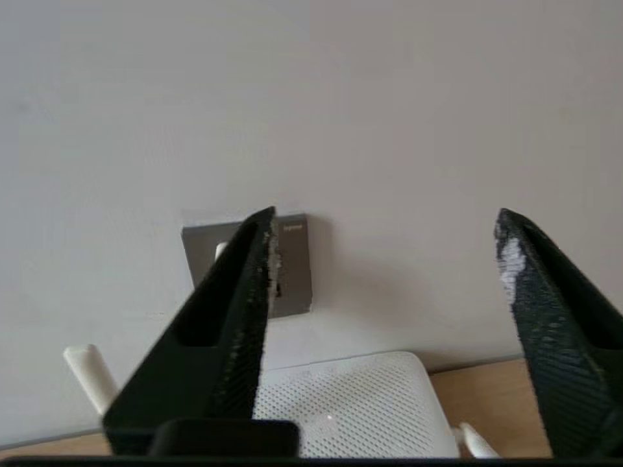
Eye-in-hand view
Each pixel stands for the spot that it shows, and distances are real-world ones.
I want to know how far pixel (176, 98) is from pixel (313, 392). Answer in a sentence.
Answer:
Between pixel (176, 98) and pixel (313, 392), the distance is 25.6 cm.
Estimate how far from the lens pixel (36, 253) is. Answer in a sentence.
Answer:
In camera coordinates, pixel (36, 253) has a depth of 29.7 cm.
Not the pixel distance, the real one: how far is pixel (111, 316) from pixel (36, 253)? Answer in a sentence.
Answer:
The distance from pixel (111, 316) to pixel (36, 253) is 7.0 cm.
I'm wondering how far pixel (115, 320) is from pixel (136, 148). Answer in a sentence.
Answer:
Pixel (136, 148) and pixel (115, 320) sit about 14.1 cm from each other.
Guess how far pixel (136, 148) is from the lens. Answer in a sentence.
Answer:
The scene depth at pixel (136, 148) is 27.5 cm.
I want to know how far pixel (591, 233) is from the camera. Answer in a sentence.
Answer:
Seen from the camera, pixel (591, 233) lies at a depth of 38.5 cm.
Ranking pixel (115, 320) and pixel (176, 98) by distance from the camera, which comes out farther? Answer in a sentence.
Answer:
When pixel (115, 320) and pixel (176, 98) are compared by camera distance, the farther is pixel (115, 320).
